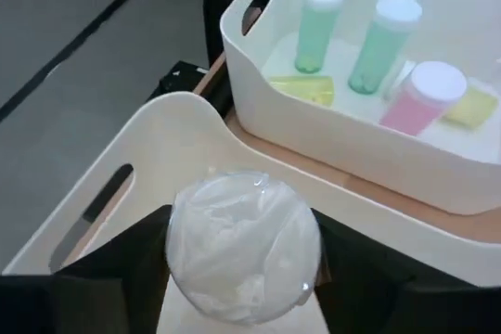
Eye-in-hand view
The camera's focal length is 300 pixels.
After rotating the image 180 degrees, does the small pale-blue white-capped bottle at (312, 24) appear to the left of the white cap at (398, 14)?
no
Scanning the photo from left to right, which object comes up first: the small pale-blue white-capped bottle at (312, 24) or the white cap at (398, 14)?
the small pale-blue white-capped bottle
